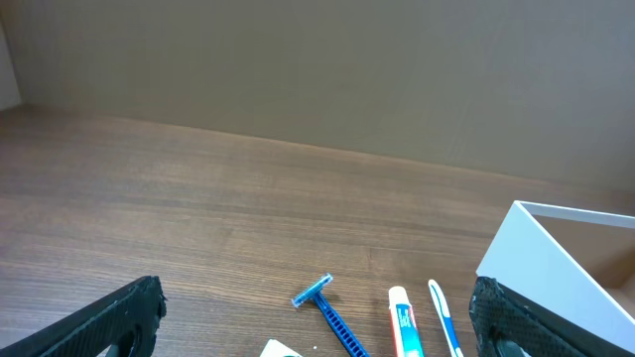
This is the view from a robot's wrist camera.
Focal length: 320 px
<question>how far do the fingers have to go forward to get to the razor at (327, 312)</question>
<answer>For the fingertips to be even with the razor at (327, 312), the arm must advance 13.6 centimetres.</answer>
